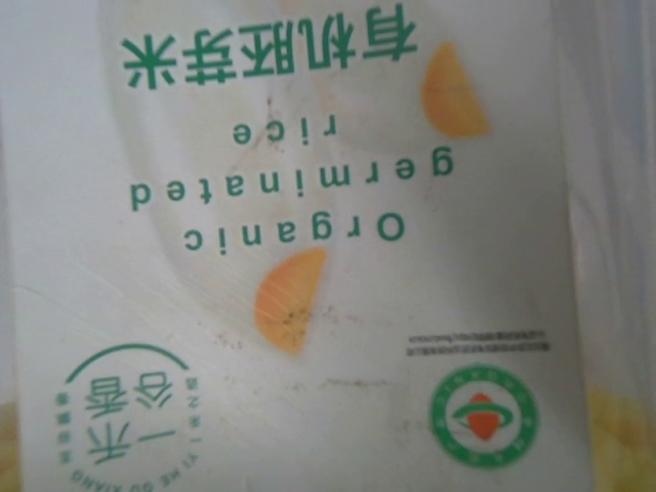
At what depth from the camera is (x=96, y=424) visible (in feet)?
0.24

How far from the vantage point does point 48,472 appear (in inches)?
2.33
